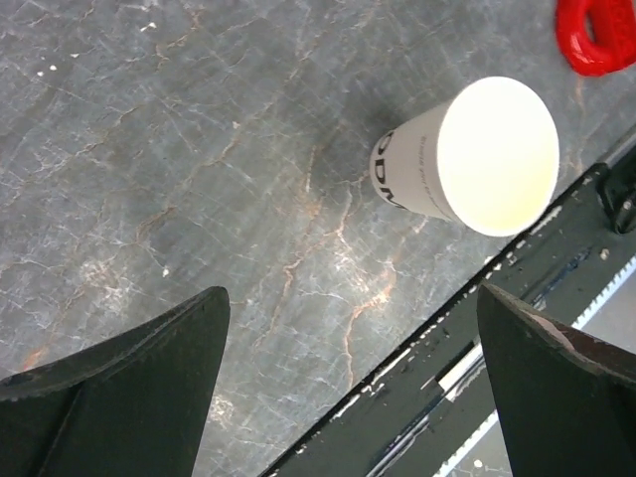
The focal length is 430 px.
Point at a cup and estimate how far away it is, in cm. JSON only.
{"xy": [465, 164], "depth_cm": 23.3}
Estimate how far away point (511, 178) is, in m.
0.247
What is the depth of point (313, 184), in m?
0.312
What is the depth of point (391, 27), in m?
0.326
